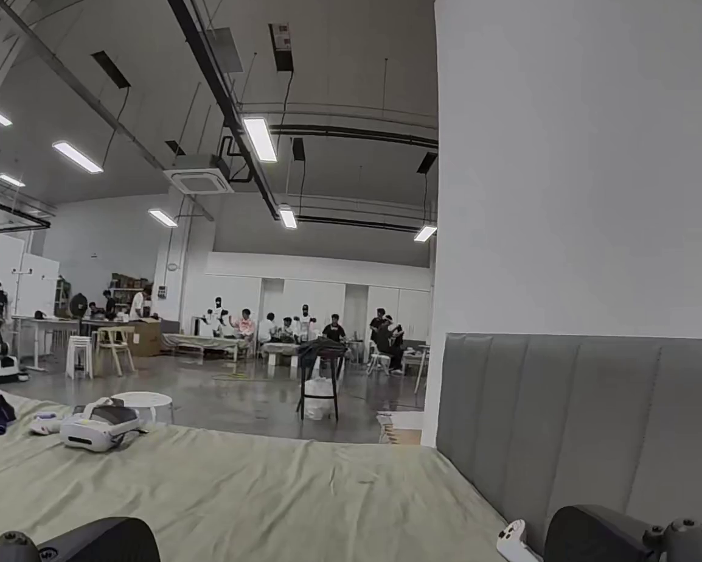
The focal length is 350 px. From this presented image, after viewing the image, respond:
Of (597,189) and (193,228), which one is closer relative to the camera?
(597,189)

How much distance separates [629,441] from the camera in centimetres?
30.3

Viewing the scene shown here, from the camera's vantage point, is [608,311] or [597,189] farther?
[597,189]

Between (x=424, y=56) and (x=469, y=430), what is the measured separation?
228.08 inches

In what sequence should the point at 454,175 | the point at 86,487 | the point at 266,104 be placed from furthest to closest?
the point at 266,104 > the point at 454,175 > the point at 86,487

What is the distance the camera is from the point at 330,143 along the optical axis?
7363 millimetres

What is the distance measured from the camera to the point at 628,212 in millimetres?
414

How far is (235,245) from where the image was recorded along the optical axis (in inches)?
299.07

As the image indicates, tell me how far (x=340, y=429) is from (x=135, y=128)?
7185 millimetres

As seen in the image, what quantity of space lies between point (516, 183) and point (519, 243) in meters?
0.166

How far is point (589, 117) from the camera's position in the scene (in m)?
0.511

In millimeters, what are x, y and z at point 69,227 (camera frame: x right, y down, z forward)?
(-7319, -1778, 7169)

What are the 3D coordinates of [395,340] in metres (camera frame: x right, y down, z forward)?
(0.893, 1.177, 6.868)

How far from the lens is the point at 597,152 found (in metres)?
0.494

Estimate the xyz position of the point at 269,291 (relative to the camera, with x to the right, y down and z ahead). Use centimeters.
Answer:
(-174.0, 19.2, 726.6)

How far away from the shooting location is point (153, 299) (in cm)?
694.0

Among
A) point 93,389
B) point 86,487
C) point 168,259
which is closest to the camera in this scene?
point 86,487

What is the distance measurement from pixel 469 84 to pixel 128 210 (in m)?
8.828

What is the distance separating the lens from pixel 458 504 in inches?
23.83

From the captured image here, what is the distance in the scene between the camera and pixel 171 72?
194.23 inches

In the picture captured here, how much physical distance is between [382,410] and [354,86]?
5.234m

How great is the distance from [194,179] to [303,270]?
9.901 feet

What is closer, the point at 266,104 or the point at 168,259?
the point at 266,104
